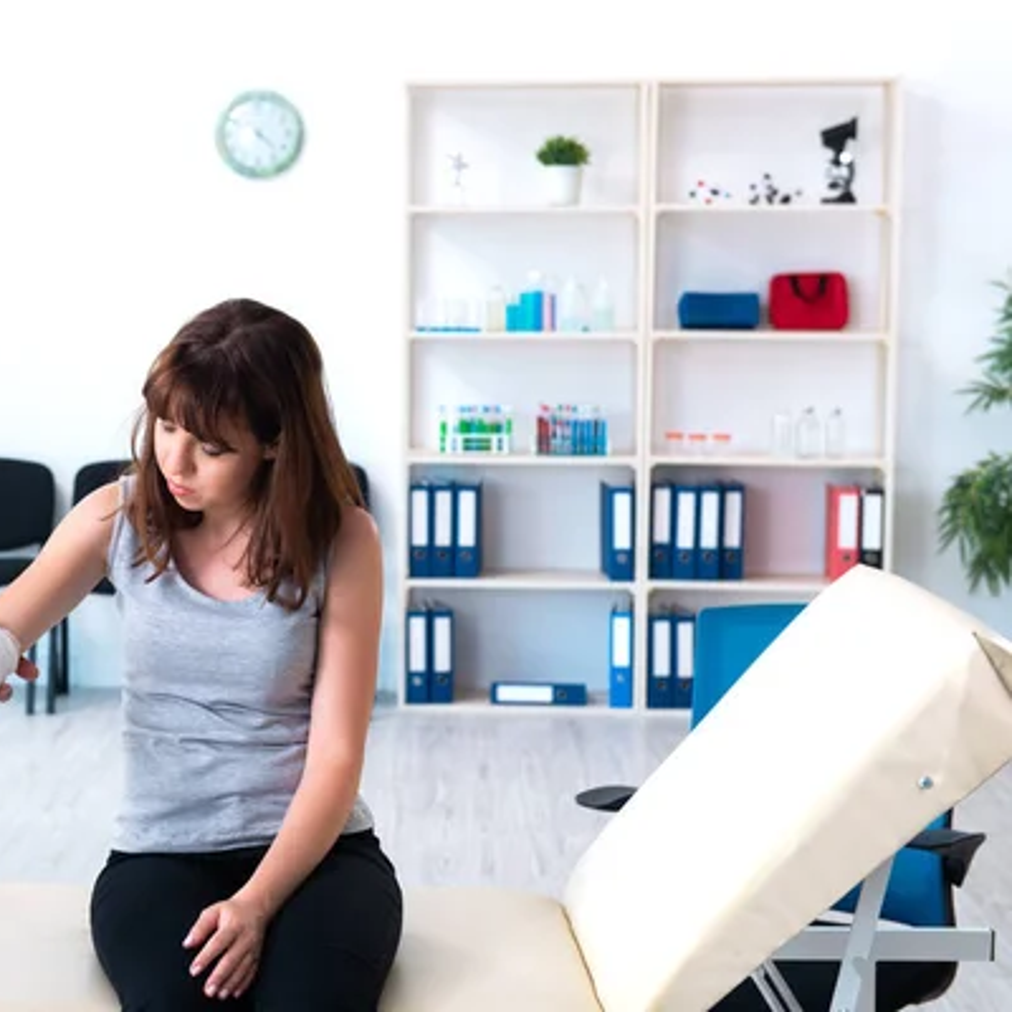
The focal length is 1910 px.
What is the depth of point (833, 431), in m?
5.242
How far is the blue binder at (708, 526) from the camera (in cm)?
513.7
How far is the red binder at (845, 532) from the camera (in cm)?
512.9
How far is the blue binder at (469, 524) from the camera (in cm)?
518.8
